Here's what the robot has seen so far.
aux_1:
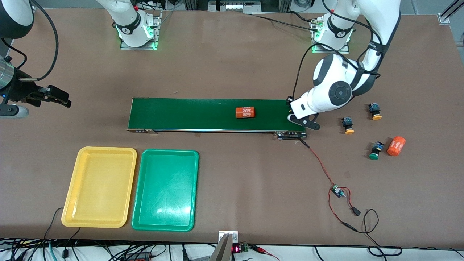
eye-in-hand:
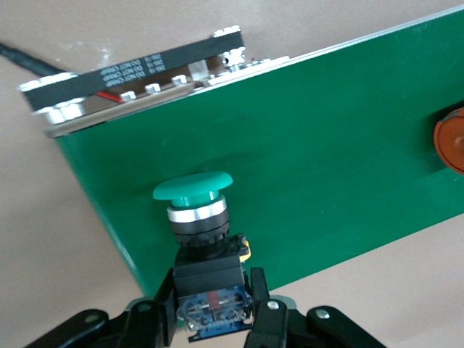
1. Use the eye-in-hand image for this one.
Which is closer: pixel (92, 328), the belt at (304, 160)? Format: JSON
{"estimate": "pixel (92, 328)"}
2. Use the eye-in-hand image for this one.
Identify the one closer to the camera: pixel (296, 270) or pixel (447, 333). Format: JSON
{"estimate": "pixel (296, 270)"}
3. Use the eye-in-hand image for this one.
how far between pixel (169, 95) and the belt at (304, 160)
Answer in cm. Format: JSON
{"estimate_cm": 8.9}
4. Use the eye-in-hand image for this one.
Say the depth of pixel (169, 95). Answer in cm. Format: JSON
{"estimate_cm": 14.9}
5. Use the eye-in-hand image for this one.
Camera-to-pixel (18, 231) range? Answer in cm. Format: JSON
{"estimate_cm": 22.3}
